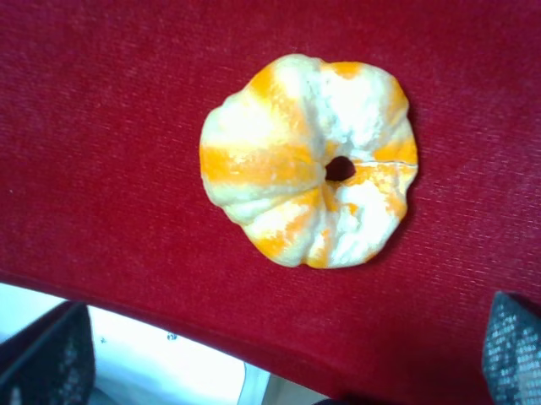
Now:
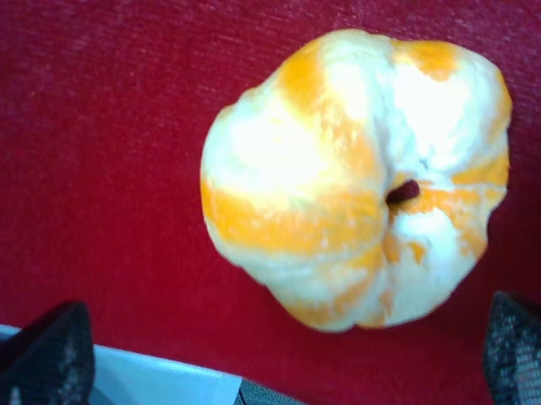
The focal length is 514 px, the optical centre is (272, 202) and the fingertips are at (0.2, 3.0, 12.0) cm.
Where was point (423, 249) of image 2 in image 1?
[356, 206]
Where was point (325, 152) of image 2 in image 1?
[274, 119]
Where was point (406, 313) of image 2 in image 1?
[346, 255]
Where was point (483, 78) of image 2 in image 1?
[379, 79]
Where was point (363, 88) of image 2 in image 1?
[298, 80]
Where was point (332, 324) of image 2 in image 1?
[288, 252]
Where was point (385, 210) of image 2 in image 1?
[319, 165]
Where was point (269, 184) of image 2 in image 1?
[238, 138]
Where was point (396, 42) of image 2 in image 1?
[325, 61]
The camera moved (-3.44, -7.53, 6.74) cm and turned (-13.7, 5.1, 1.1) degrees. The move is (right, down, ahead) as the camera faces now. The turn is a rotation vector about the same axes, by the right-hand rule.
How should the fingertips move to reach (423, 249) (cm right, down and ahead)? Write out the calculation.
Same point in image 1: (356, 206)
Lens distortion: small
Corrected for the turn = (356, 206) rotated by (13.7, -5.1, -1.1) degrees = (310, 80)
Disparity in y = 80 - 249 = -169 px
Pixels from centre = 80 - 202 = -122 px
Depth = (focal length · move down - pixels from centre · move ahead) / disparity = (514 · (-7.53) - (-122) · 6.74) / (-169) = (-3870.42 - (-822.28)) / (-169) = -3048.14 / (-169) = 18.0 cm
Right of the camera = (x - centre x) · depth / focal length = (423 - 272) · 18.0 / 514 = 5.3 cm
Down from the camera = (y - centre y) · depth / focal length = (249 - 202) · 18.0 / 514 = 1.6 cm
Offset = (right, down, depth) - fingertips = (5.3, 1.6, 18.0) - (0.2, 3.0, 12.0) = (5.1, -1.4, 6.0) cm
Between the fingers? no
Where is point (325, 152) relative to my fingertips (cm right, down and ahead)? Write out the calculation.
Same point in image 1: (274, 119)
Lens distortion: small
Corrected for the turn = (274, 119) rotated by (13.7, -5.1, -1.1) degrees = (223, -15)
Disparity in y = -15 - 152 = -167 px
Pixels from centre = -15 - 202 = -217 px
Depth = (focal length · move down - pixels from centre · move ahead) / disparity = (514 · (-7.53) - (-217) · 6.74) / (-167) = (-3870.42 - (-1462.58)) / (-167) = -2407.84 / (-167) = 14.4 cm
Right of the camera = (x - centre x) · depth / focal length = (325 - 272) · 14.4 / 514 = 1.5 cm
Down from the camera = (y - centre y) · depth / focal length = (152 - 202) · 14.4 / 514 = -1.4 cm
Offset = (right, down, depth) - fingertips = (1.5, -1.4, 14.4) - (0.2, 3.0, 12.0) = (1.3, -4.4, 2.4) cm
Between the fingers? no
